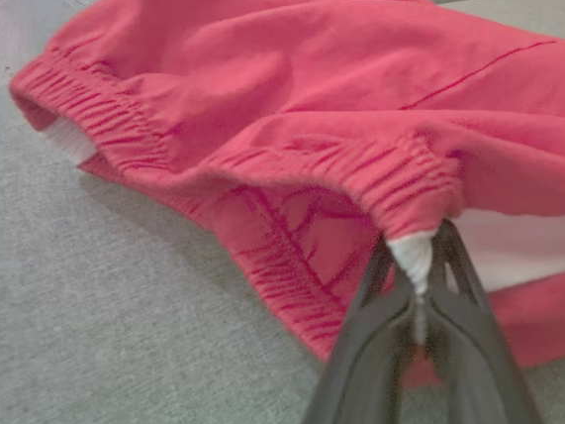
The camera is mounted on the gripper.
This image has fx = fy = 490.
Please identify which of the spot at <453, 65> and the spot at <57, 357> is nearest the camera.
Answer:
The spot at <57, 357>
Please report the distance between the lens and the spot at <117, 74>.
Answer:
19 centimetres
What's the distance from my viewpoint to the spot at <205, 237>?
Answer:
18 centimetres
What distance is the spot at <40, 91> from the camera at?
Answer:
19 centimetres
The spot at <284, 238> vs the spot at <172, 68>: is the first one farther from the camera? (yes/no)
Answer:
No
